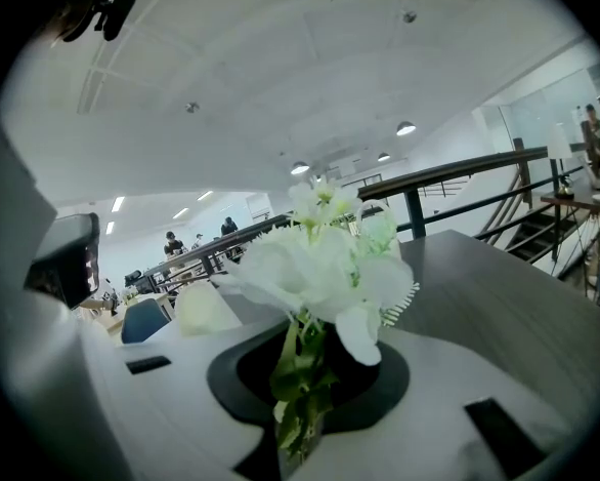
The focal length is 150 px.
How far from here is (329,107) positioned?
124.58 inches

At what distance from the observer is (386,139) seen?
468.7 cm

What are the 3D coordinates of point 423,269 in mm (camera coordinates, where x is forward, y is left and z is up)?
(350, -338, -81)

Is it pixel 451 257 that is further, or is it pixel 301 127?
pixel 301 127

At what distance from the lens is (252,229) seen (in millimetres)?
885

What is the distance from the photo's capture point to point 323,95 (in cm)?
273.7

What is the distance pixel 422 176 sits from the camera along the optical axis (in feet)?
1.80

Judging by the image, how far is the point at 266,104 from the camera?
2636mm

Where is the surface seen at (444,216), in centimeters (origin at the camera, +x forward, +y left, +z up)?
(57.8, -71.1, 11.6)

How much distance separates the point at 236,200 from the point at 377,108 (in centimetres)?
568.8

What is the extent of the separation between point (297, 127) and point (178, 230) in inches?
250.03

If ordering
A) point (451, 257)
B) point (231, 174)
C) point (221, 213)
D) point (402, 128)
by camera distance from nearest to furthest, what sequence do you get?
1. point (451, 257)
2. point (402, 128)
3. point (231, 174)
4. point (221, 213)

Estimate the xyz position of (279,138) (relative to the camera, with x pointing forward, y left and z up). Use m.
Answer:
(4.060, 0.652, 2.965)

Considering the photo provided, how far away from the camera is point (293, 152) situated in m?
4.96

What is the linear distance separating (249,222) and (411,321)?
6.28m

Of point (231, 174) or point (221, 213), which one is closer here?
point (231, 174)

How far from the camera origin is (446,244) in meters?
0.40

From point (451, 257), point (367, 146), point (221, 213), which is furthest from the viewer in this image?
point (221, 213)

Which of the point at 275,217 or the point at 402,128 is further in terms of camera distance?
the point at 402,128

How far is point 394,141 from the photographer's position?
454.1cm

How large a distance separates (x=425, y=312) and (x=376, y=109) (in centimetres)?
529.5

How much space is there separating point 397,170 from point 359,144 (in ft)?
6.65

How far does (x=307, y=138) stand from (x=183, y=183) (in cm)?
376.0
